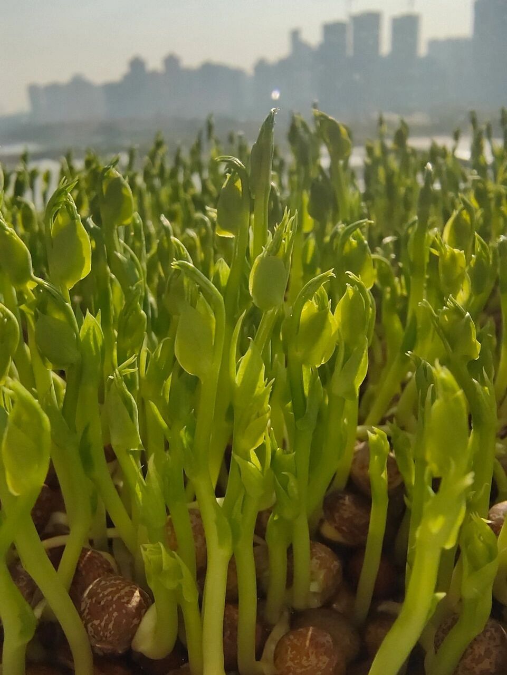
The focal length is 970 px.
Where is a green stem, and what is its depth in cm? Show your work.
Pixel: (371, 557)
Edge pixels: (359, 624), (386, 482)
Span in pixels = √((386 − 359)² + (624 − 482)²) = 145 px
True span ≈ 1.5 cm
Distance = focal length × true span / span in pixels = 970 × 1.5 / 145 = 10.0 cm
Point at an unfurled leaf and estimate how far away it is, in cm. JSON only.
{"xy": [194, 341], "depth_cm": 8.9}
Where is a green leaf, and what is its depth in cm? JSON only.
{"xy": [447, 426], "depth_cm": 7.9}
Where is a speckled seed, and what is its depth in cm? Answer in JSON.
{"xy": [113, 614], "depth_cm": 9.7}
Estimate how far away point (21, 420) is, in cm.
8.6
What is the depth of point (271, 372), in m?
0.105
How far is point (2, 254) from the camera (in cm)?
10.0
